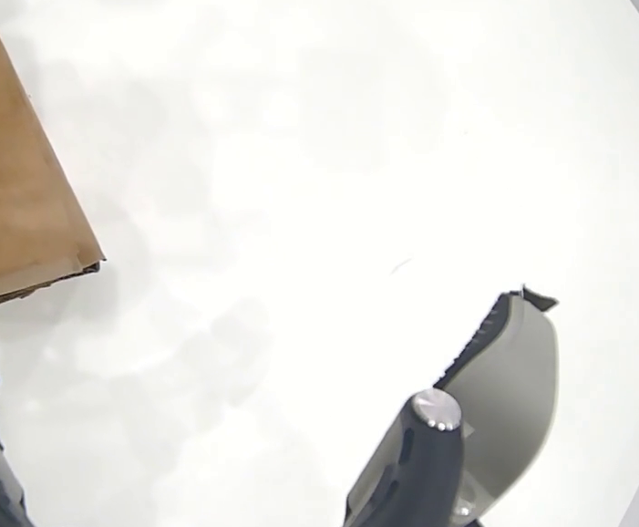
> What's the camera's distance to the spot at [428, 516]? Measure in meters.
0.069
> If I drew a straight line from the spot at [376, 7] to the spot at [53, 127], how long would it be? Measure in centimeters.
19.9
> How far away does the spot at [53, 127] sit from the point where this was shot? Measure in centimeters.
18.4
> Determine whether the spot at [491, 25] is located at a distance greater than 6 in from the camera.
Yes
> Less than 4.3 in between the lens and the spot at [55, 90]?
No
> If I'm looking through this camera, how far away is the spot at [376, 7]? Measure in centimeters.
27.2
